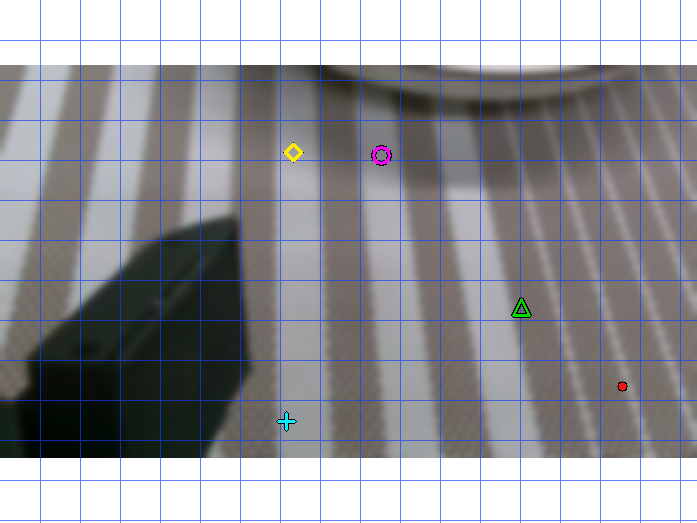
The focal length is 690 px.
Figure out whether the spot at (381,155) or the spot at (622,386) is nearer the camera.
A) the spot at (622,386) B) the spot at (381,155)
A
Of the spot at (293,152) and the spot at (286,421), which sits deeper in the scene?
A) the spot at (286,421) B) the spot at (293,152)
B
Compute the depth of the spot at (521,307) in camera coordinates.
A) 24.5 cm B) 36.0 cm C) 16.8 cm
C
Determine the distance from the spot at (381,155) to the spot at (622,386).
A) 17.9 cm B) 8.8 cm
B
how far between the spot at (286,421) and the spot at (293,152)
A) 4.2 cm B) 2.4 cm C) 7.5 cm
C
